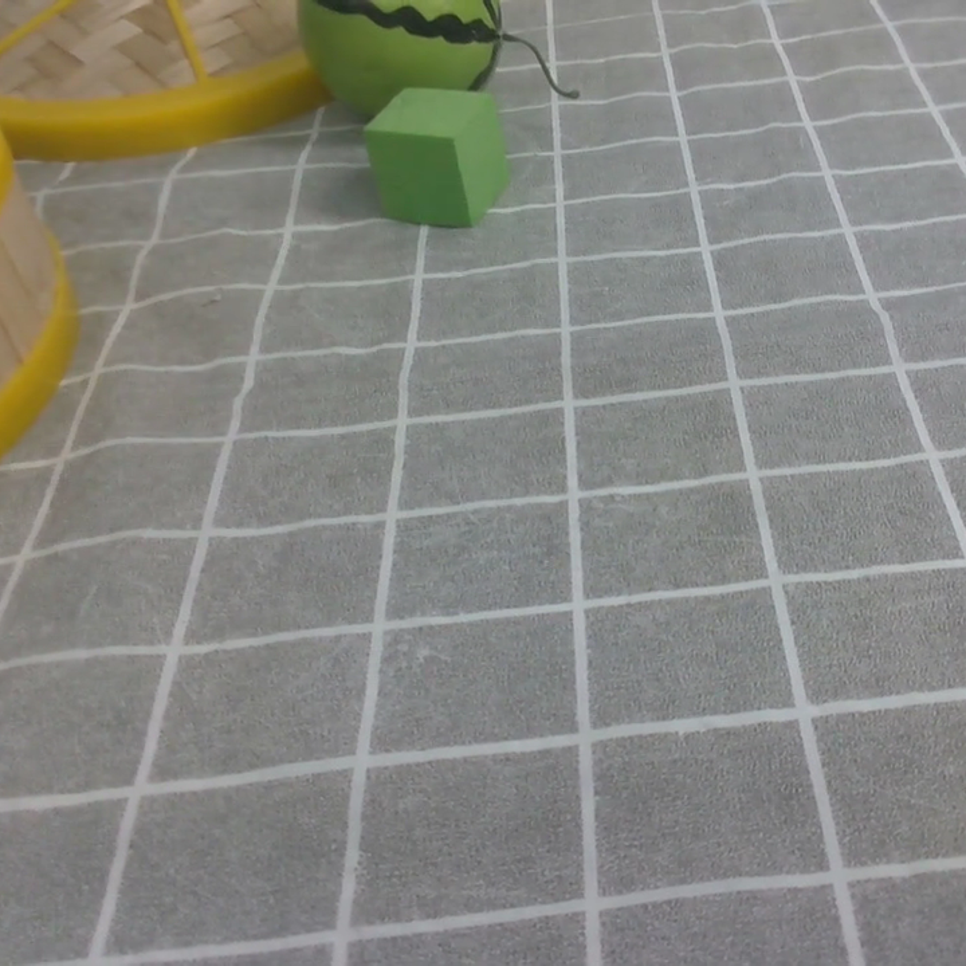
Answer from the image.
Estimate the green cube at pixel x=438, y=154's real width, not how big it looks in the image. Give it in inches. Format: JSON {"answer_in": 1.9}
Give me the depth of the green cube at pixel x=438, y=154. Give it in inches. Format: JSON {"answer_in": 16.4}
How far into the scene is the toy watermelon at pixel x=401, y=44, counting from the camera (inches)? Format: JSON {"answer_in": 17.9}
